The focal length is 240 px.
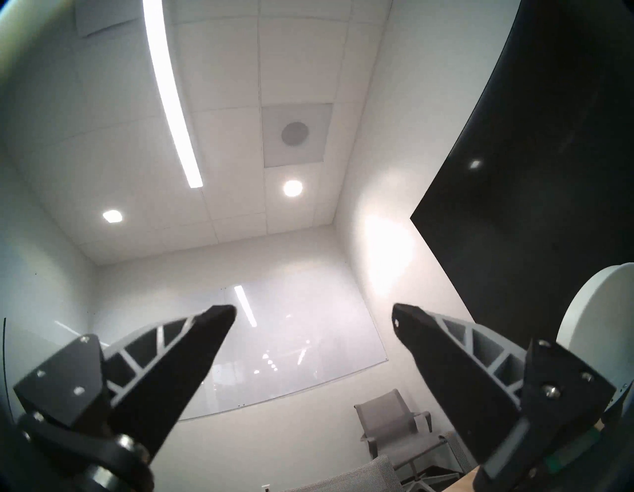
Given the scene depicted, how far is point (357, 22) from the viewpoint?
142.8cm

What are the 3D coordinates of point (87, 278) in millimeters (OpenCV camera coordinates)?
(-2563, 386, 2299)

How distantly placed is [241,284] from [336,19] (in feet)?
8.270

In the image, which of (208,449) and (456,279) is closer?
(456,279)

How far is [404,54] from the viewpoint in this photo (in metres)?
1.400

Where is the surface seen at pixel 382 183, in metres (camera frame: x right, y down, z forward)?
(0.553, -0.500, 1.957)

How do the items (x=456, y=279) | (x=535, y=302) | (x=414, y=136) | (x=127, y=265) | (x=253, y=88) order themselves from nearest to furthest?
(x=535, y=302) < (x=456, y=279) < (x=414, y=136) < (x=253, y=88) < (x=127, y=265)

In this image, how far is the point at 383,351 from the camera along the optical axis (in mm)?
2385

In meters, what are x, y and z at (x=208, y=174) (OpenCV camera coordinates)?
(-0.958, -0.630, 2.100)

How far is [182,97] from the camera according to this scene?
1512 millimetres

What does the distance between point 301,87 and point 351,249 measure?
1.713m

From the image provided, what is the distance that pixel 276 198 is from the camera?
102.08 inches

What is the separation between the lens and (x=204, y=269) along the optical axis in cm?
271.3

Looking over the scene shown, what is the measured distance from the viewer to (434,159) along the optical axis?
1383 mm

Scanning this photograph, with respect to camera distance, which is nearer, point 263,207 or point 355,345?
point 355,345

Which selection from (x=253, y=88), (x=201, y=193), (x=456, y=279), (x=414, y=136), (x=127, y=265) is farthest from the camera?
(x=127, y=265)

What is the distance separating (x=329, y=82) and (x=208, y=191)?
144.7 centimetres

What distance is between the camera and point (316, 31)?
1421 mm

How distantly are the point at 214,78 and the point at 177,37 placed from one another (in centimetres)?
35.8

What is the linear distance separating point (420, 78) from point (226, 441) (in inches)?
120.81

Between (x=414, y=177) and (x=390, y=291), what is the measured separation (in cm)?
102.2

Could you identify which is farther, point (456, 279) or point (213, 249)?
point (213, 249)

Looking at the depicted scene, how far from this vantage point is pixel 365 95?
1.921 metres
